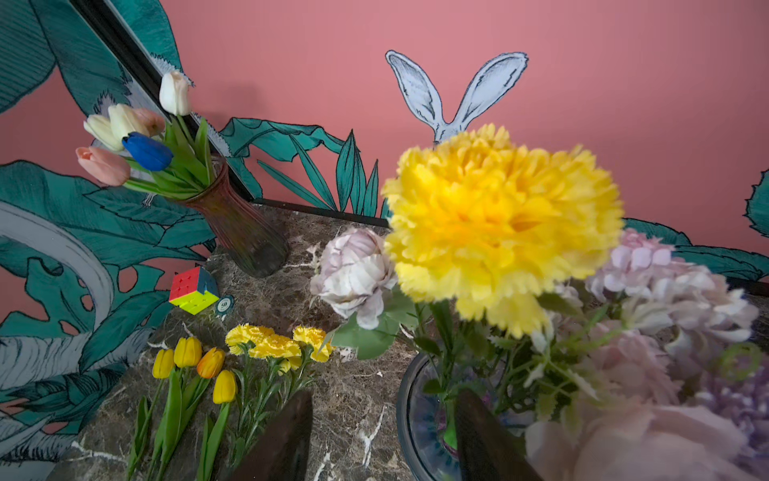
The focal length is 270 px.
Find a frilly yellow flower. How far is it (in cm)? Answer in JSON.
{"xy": [276, 346], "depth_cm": 40.2}
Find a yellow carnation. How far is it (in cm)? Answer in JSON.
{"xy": [311, 336], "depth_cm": 40.2}
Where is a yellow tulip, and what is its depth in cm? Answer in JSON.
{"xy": [225, 388], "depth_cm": 41.2}
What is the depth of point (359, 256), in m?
0.16
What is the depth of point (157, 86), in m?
0.49
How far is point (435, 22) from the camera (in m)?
0.30
